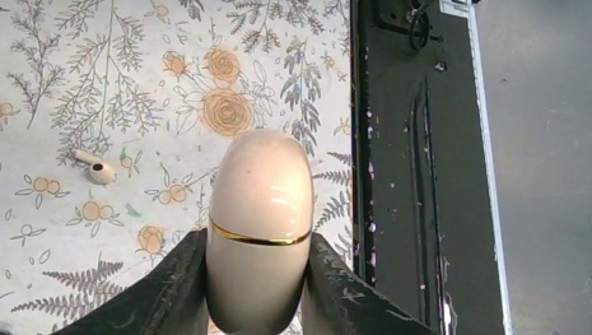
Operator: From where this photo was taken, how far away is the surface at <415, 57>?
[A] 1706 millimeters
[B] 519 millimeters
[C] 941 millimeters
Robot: [B]
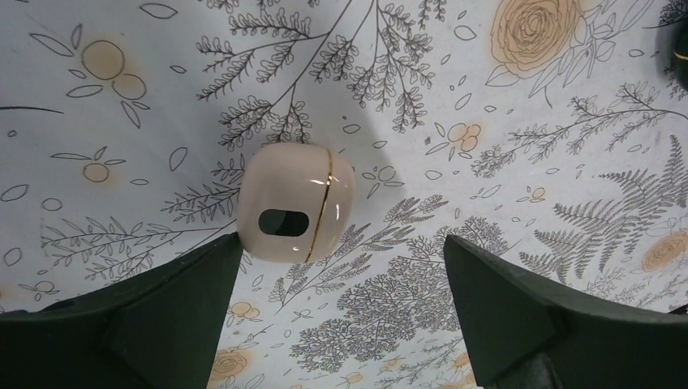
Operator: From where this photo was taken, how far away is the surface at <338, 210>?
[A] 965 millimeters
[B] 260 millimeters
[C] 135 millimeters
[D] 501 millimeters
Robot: [C]
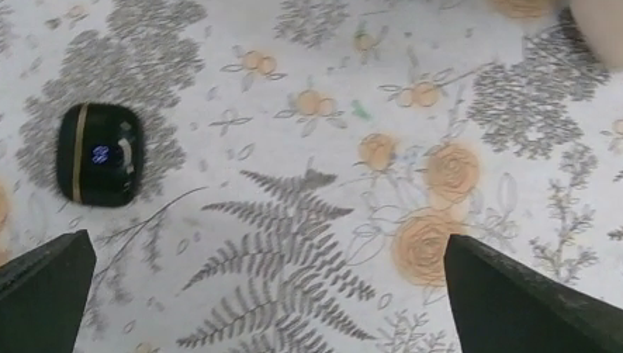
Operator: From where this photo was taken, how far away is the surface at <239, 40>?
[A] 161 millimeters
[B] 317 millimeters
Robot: [B]
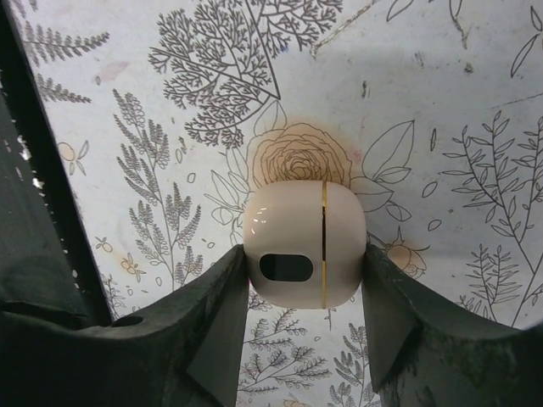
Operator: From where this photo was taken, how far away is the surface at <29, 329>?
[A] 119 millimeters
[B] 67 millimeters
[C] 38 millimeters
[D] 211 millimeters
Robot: [C]
